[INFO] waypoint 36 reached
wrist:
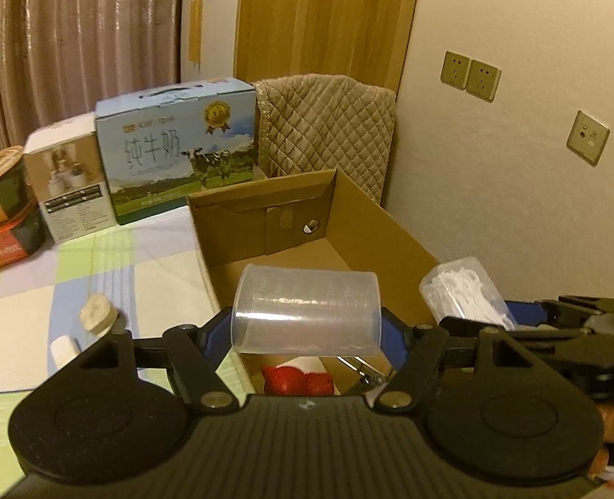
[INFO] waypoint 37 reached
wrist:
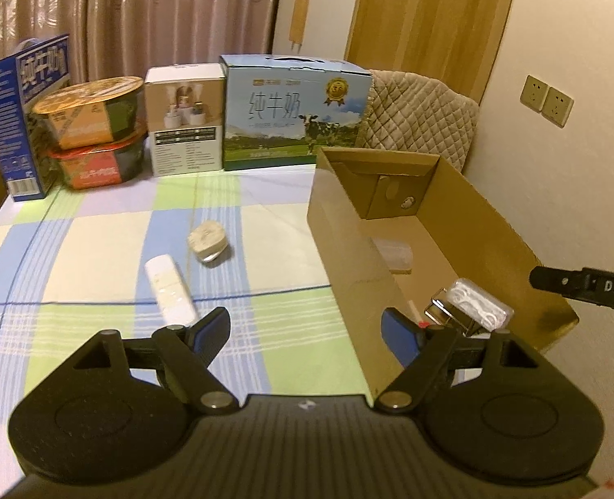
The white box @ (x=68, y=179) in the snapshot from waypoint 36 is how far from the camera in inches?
14.2 inches
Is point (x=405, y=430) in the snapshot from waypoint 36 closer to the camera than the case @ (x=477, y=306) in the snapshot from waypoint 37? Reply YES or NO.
YES
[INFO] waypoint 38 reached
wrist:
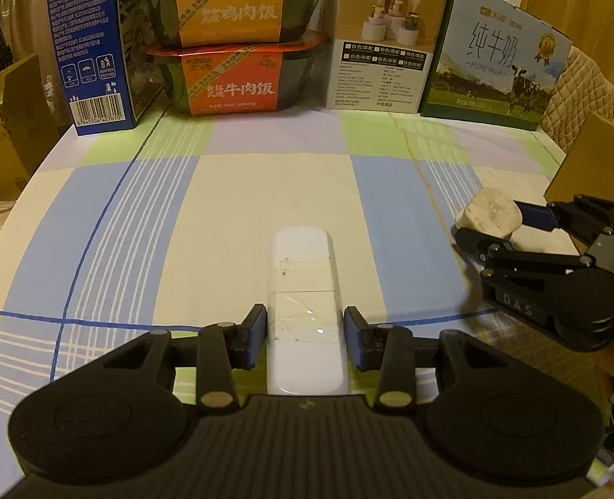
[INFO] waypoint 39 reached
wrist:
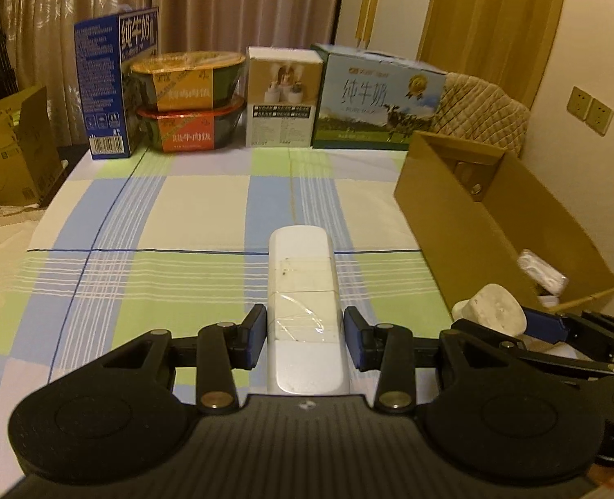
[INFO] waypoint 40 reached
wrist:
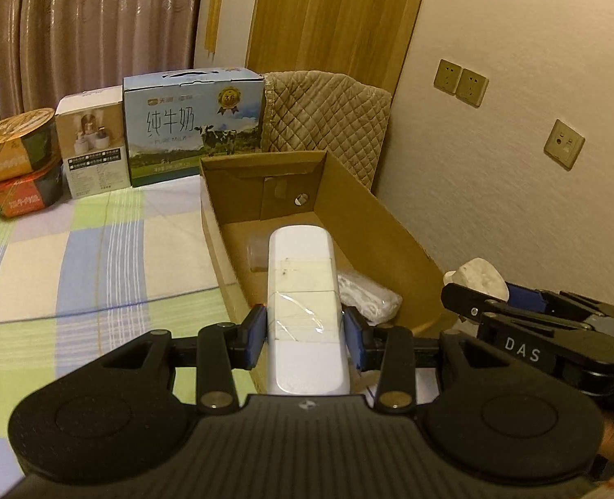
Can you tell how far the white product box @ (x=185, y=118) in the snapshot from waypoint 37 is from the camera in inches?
17.5 inches
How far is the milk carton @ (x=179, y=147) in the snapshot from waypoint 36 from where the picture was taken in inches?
17.6 inches
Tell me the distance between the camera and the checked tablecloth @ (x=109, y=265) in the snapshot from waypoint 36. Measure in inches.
15.7 inches
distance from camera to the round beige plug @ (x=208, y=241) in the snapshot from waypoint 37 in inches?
14.4 inches
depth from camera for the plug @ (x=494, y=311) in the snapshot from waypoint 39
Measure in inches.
6.6 inches
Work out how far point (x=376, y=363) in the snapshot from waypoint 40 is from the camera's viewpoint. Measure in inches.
4.0 inches
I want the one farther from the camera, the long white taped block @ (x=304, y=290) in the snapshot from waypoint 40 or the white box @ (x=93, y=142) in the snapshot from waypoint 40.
The white box
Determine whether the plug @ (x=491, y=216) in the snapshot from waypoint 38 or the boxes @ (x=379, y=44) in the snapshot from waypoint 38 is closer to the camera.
The plug
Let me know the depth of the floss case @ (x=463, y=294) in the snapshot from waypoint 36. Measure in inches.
7.9 inches
